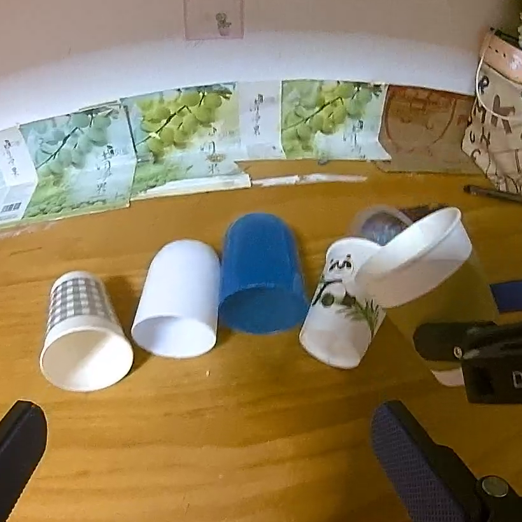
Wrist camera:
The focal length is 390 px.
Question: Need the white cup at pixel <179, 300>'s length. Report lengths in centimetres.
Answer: 10.1

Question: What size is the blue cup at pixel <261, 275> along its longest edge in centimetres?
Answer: 11.0

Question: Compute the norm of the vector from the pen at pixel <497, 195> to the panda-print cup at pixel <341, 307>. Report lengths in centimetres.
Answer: 37.9

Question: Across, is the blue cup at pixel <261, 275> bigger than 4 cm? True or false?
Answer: True

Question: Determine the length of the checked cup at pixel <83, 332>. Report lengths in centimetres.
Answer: 9.8

